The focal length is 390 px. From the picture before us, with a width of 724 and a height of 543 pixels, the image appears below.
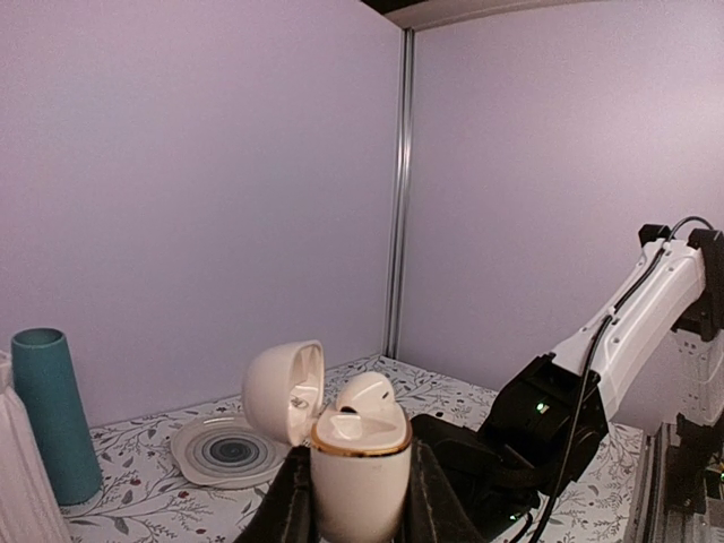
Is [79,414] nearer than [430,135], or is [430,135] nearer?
[79,414]

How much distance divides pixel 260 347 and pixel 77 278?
1.290ft

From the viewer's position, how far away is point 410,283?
1.040 m

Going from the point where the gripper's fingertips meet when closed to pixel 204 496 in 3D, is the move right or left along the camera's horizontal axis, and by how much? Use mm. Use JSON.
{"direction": "left", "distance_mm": 201}

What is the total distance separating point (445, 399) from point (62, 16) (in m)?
1.001

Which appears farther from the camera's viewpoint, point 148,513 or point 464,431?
point 148,513

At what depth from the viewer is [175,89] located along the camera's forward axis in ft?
1.830

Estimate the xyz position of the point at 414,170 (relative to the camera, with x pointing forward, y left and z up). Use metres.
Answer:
(1.009, -0.151, 0.256)

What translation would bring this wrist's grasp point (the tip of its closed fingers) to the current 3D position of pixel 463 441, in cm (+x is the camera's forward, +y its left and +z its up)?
(11.8, -6.3, -5.5)

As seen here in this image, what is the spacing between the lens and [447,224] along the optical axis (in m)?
0.950

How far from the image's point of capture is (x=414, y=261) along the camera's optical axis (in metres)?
1.026

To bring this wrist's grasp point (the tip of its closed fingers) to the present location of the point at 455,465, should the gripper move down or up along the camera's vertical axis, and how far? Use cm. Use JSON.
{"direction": "down", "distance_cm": 6.9}

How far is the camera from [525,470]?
22.0cm

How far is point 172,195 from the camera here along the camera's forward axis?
1.934ft

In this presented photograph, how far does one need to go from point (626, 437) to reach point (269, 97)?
96.1cm

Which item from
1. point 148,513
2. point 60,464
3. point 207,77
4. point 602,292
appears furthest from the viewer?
point 602,292

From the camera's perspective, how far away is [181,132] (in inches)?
22.91

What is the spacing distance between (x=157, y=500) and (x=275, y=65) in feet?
2.543

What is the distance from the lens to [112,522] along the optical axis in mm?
323

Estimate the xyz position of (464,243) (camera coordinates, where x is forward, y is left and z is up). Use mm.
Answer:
(919, -259, 53)

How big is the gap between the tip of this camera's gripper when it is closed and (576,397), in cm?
20.2

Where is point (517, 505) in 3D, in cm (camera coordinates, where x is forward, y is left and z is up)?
(21.8, -11.1, -16.7)

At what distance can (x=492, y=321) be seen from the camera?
2.863ft

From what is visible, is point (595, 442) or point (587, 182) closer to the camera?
point (595, 442)

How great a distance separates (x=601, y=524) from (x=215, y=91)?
905 millimetres

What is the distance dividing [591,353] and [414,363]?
819 millimetres

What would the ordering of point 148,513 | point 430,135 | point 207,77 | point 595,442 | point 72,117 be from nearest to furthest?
1. point 595,442
2. point 148,513
3. point 72,117
4. point 207,77
5. point 430,135
